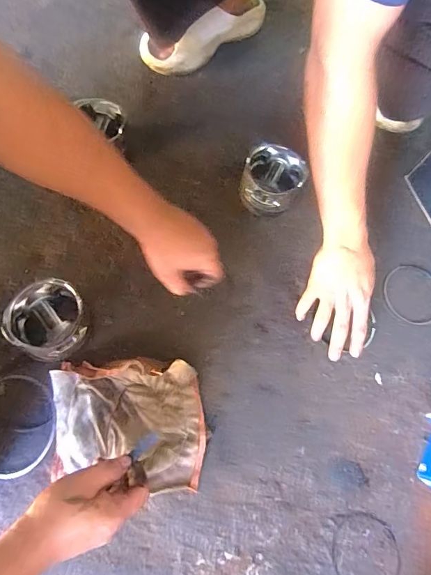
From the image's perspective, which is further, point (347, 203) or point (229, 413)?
point (229, 413)

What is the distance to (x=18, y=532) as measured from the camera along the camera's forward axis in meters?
0.379

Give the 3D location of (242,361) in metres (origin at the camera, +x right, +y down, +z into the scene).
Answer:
(0.039, 0.105, 0.585)

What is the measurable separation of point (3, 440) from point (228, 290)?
0.359 metres

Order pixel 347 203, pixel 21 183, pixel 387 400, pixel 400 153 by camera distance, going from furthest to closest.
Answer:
1. pixel 400 153
2. pixel 21 183
3. pixel 387 400
4. pixel 347 203

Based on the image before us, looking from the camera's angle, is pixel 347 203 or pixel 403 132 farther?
pixel 403 132

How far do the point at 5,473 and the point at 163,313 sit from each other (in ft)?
0.907

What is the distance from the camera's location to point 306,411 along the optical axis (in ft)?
1.874

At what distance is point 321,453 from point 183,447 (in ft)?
0.616

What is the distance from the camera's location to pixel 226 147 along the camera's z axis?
0.695m

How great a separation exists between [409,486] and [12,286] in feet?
2.047

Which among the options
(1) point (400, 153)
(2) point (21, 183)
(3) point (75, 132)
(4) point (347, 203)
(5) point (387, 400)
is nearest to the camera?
(3) point (75, 132)

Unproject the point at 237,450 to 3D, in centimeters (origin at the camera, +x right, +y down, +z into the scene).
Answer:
(2.9, 21.5, 54.6)

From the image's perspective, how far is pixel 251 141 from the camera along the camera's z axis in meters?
0.702

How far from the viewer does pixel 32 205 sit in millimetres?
634

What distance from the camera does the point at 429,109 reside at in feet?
1.979

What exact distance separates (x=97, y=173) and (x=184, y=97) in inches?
16.82

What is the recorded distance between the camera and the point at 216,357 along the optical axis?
58.4 centimetres

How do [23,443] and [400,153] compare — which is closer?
[23,443]

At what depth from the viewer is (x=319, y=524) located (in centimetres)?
53.5

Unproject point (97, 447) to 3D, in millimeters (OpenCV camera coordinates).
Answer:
(-147, 198, 515)

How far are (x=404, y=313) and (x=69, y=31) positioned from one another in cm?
82.7

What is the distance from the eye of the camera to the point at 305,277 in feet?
2.063
